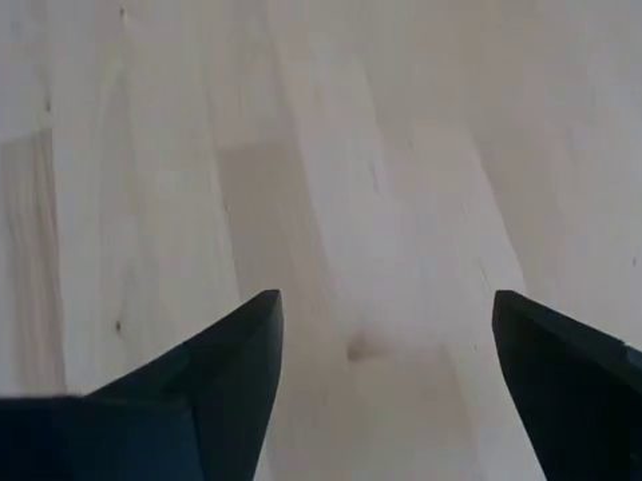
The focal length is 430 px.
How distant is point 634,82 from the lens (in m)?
0.227

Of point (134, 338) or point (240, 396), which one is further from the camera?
point (134, 338)

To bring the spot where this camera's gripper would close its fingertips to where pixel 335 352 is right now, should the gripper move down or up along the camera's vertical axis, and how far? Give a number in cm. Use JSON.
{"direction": "down", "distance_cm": 3.6}

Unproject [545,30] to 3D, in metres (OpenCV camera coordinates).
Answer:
(0.130, -0.123, 0.243)

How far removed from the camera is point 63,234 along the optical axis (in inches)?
9.66

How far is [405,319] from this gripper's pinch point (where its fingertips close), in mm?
106

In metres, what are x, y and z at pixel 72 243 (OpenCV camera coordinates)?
(-0.133, 0.002, 0.243)

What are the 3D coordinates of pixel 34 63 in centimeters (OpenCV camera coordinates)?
(-17.7, -11.0, 28.0)

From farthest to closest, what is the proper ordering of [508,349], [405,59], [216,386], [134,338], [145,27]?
[145,27] → [405,59] → [134,338] → [508,349] → [216,386]

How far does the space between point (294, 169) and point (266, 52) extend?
0.079 m

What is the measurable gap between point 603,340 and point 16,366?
0.260 meters

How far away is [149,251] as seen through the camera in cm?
23.6

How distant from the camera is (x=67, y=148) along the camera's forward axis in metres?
0.260

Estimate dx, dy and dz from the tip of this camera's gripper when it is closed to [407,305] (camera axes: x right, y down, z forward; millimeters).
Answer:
(24, 13, 103)

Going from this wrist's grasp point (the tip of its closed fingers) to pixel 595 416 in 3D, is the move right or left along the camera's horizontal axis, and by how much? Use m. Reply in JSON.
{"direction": "right", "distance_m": 0.026}

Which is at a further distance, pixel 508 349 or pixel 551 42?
pixel 551 42

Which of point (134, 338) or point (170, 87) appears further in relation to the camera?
point (170, 87)

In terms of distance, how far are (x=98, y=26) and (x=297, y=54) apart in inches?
5.15

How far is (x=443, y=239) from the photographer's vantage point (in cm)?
21.7

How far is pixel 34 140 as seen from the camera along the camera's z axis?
0.867 feet

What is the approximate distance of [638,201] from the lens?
210mm

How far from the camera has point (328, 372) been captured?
20.8cm

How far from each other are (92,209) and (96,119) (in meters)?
0.056

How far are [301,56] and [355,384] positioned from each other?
0.186 meters

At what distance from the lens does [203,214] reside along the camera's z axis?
0.238 metres

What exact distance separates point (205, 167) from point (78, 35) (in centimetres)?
13.1

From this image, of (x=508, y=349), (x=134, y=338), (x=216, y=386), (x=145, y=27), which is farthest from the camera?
(x=145, y=27)
